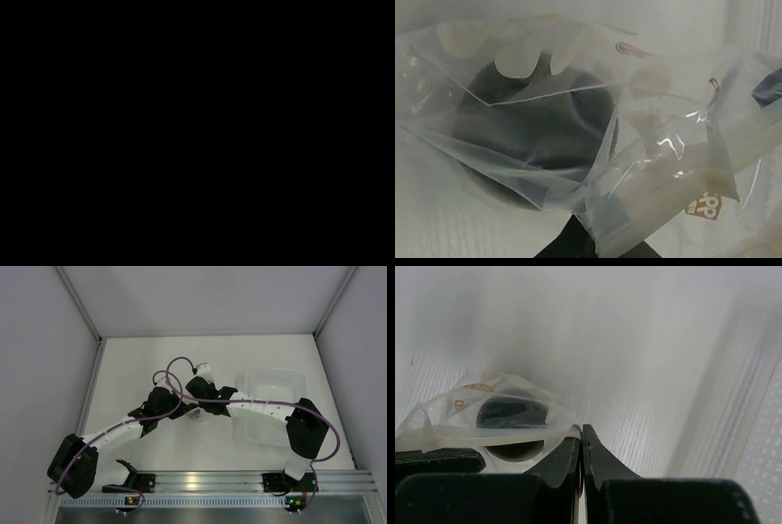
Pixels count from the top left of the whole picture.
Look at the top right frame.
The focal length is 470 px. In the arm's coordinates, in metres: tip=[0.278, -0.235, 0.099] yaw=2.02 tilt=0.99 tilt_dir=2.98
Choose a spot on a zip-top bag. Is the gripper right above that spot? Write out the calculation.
Zip-top bag: pixel (508, 119)
Going straight down, the gripper lands at: (480, 175)
Gap right in the image: about 0.014 m
Gap up in the image: about 0.025 m
Image right, in the arm's axes = (cos(yaw), sin(yaw)) = (cos(2.02), sin(2.02)) = (-0.434, 0.901)
Image up, in the arm's axes = (-sin(yaw), cos(yaw)) = (-0.901, -0.434)
Move = gap right * image right + gap up * image up = 0.014 * (-0.434, 0.901) + 0.025 * (-0.901, -0.434) = (-0.029, 0.002) m
New position = tip + move = (0.278, -0.235) + (-0.029, 0.002) = (0.249, -0.233) m
Length of the move = sqrt((-0.029)^2 + 0.002^2) = 0.029 m
Lined up (within 0.02 m)? 0.029 >= 0.02, so no
